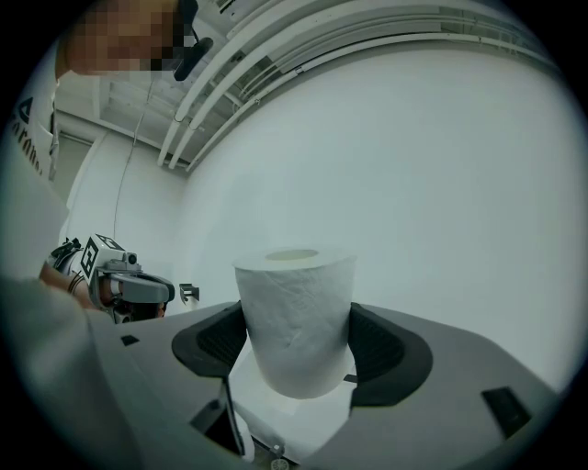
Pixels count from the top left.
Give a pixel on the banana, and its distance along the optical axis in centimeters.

I can't answer that: there isn't a banana in the photo.

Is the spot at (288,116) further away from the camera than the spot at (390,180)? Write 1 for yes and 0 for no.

1

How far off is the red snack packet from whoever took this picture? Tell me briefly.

I don't see the red snack packet anywhere in the frame.

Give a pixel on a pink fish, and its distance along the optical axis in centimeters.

I can't find the pink fish in this picture.

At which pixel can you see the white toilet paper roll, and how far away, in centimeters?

(296,317), 6.6 centimeters

